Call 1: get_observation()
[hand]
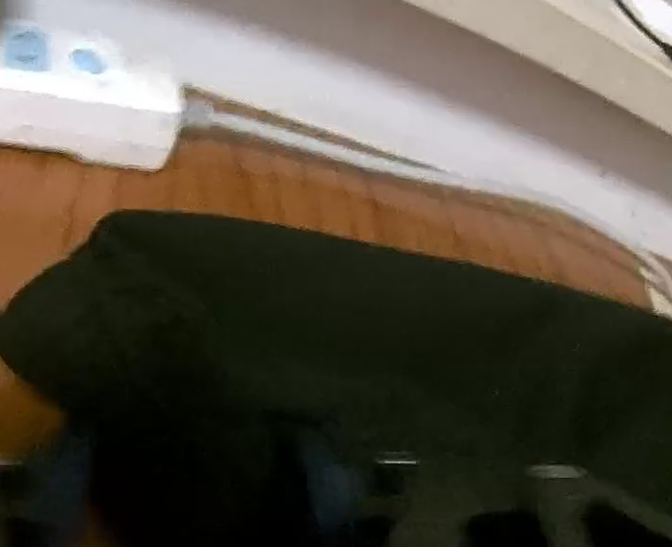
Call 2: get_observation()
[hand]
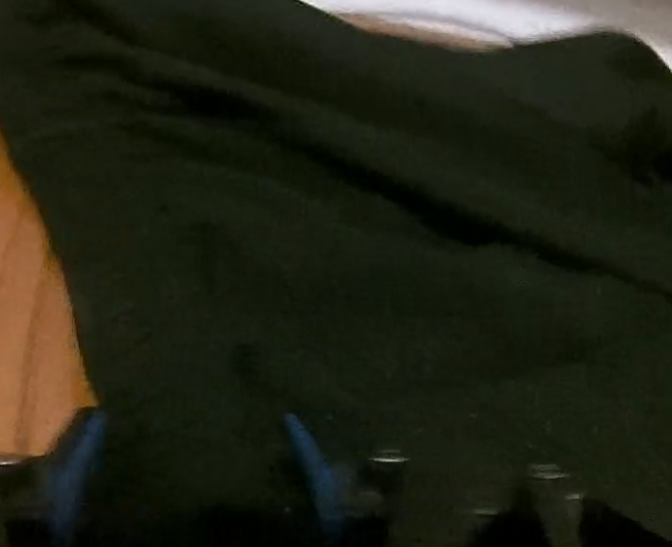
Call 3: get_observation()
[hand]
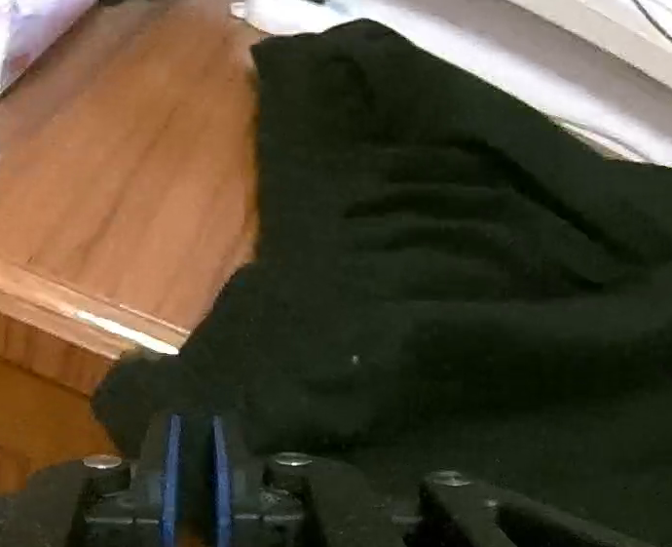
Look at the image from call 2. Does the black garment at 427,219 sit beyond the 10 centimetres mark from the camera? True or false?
True.

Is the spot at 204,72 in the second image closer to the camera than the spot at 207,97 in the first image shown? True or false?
True.

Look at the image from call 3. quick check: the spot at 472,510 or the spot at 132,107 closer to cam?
The spot at 472,510.

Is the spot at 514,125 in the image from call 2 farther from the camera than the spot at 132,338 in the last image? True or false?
True.

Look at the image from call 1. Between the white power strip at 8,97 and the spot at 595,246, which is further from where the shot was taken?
The spot at 595,246.

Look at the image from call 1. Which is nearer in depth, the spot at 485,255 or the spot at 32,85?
The spot at 32,85.

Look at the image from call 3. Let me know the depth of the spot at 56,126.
31.5 centimetres.

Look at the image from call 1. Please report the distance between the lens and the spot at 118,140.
24.8 centimetres.

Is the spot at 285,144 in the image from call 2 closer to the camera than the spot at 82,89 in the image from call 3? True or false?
True.

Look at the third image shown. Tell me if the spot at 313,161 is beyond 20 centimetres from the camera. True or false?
True.

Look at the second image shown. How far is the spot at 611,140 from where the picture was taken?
31.5 centimetres.

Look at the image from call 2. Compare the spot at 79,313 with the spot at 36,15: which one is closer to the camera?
The spot at 79,313.

